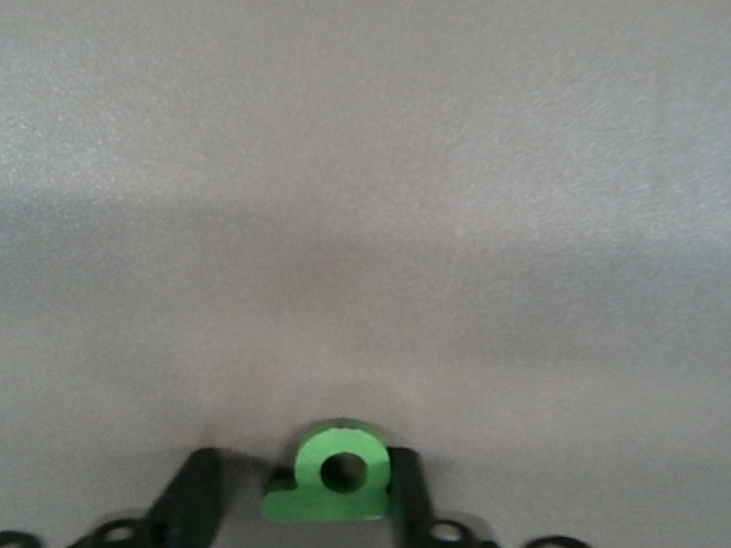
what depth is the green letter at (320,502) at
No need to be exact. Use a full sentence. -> The green letter at (320,502) sits 146 millimeters from the camera.
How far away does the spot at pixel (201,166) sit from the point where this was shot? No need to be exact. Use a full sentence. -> The spot at pixel (201,166) has a depth from the camera of 145 millimeters.
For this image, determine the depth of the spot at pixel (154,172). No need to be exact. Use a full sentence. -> In this image, the depth of the spot at pixel (154,172) is roughly 145 millimeters.
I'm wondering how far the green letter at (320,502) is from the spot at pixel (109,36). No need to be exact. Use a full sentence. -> The vector from the spot at pixel (109,36) to the green letter at (320,502) has a length of 125 millimeters.
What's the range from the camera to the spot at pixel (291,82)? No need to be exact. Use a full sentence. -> Judging by eye, the spot at pixel (291,82) is 144 millimeters from the camera.
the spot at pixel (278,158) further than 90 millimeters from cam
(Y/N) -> Y.
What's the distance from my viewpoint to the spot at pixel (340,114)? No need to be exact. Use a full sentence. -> The distance between the lens and the spot at pixel (340,114) is 145 millimeters.
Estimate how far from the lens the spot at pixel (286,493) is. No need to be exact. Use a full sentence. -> Seen from the camera, the spot at pixel (286,493) lies at a depth of 146 millimeters.
